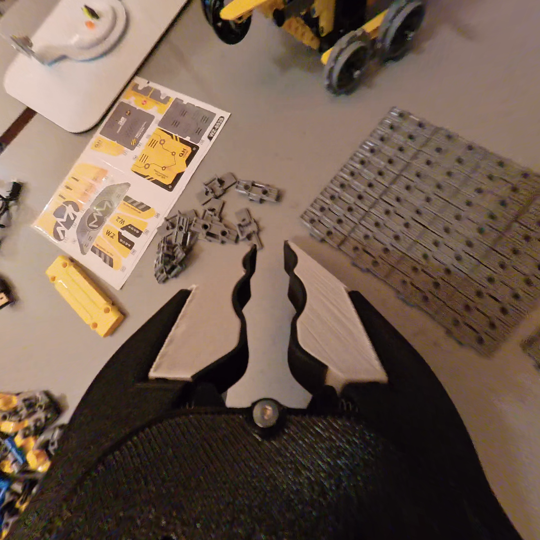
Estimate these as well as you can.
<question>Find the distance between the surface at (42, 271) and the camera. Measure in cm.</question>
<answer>about 21.9 centimetres</answer>
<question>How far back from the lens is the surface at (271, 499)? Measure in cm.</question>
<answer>about 4.0 centimetres</answer>
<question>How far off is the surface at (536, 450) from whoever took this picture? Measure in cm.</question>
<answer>about 13.4 centimetres</answer>
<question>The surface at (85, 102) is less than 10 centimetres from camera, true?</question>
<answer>no</answer>
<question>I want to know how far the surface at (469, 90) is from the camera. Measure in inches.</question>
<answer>about 7.0 inches</answer>
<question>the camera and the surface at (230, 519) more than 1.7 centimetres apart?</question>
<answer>yes</answer>
